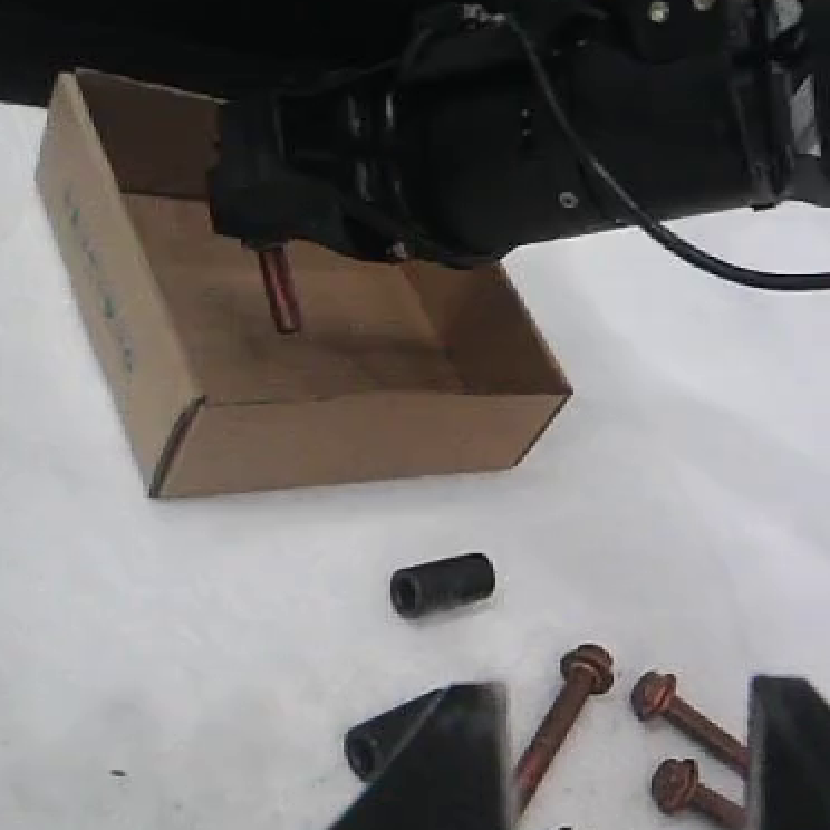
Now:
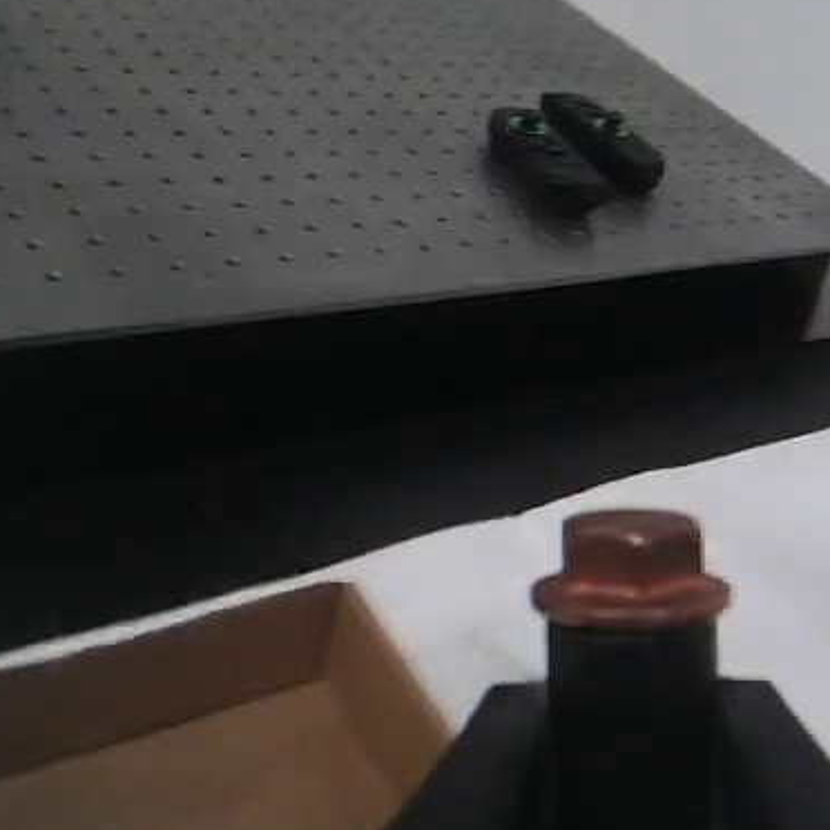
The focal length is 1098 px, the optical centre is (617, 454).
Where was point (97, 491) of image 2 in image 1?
[178, 43]
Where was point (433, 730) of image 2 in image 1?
hidden
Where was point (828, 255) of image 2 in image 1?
hidden
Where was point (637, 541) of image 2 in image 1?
moved
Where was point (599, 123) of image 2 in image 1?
out of view
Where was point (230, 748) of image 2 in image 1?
hidden
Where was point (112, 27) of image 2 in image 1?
out of view
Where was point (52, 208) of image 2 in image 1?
out of view
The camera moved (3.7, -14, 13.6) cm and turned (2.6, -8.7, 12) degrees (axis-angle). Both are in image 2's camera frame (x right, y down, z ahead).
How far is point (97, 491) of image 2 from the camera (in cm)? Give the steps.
Match in image 1: (178, 43)
Lens distortion: small
Without the rotation = (178, 43) rotated by (-2.6, 8.7, -12) degrees = (301, 194)
Disparity in y = 194 - 491 = -297 px
Pixels from centre = 194 - 454 = -260 px
Depth = (focal length · move down - pixels from centre · move ahead) / disparity = (1098 · (-14) - (-260) · 13.6) / (-297) = (-15372 - (-3536)) / (-297) = -11836 / (-297) = 39.9 cm
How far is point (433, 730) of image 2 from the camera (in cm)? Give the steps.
Match in image 1: hidden, so can't triangulate
Estimated depth ≈ 34.2 cm
